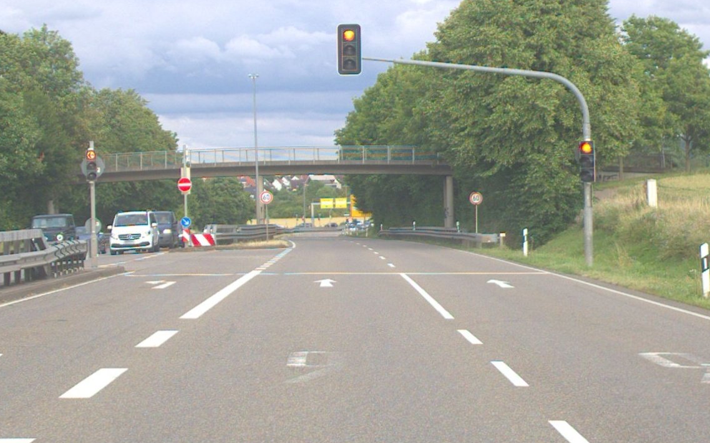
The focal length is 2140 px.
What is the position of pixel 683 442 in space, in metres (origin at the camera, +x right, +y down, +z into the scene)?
(2.13, 1.42, 13.84)

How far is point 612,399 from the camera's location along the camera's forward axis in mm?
16924

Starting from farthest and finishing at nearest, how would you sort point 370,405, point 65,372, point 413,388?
point 65,372
point 413,388
point 370,405

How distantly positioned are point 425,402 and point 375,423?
1729 millimetres

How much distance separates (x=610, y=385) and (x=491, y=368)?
67.6 inches

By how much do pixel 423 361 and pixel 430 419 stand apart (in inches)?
225

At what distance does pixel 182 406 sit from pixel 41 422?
143 cm

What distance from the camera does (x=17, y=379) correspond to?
62.3 feet

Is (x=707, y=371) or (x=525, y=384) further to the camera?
(x=707, y=371)

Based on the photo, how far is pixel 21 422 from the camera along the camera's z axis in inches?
588

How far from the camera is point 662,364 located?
20.6m

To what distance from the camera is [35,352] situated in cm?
2231

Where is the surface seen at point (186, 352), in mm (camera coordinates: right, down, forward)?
(-1758, 1357, 22244)

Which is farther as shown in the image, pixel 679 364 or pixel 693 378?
pixel 679 364

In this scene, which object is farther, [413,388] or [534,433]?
[413,388]

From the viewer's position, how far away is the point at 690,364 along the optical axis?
20565 millimetres

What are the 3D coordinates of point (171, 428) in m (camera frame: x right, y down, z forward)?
(-1.26, 1.42, 14.68)

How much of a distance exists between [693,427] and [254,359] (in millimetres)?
7161

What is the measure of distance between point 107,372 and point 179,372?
656 mm

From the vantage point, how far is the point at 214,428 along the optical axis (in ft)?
47.6

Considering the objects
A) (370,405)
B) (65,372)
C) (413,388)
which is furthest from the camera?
(65,372)

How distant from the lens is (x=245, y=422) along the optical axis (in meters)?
15.1

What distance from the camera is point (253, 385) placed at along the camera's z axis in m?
18.1
